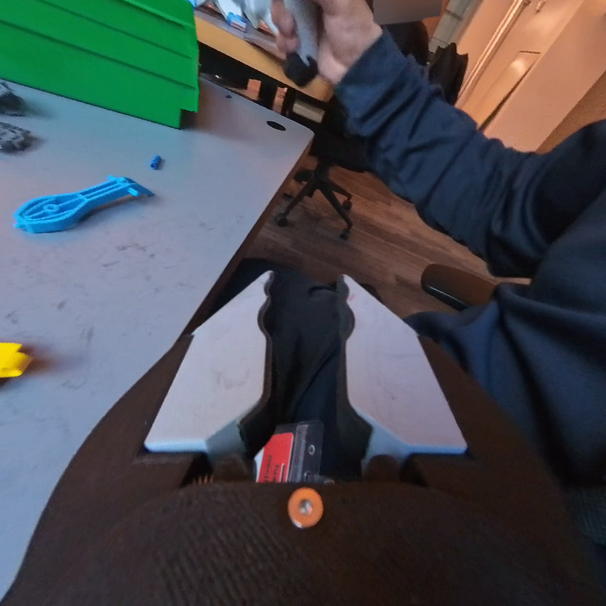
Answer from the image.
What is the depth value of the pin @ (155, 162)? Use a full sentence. The range from the camera to the pin @ (155, 162) is 0.285 m.
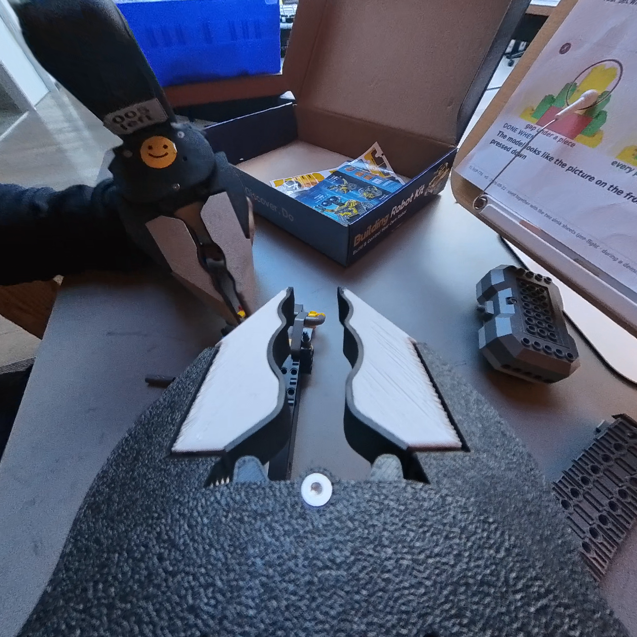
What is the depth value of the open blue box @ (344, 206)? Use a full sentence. The range from the camera to the open blue box @ (344, 206) is 0.370 m.
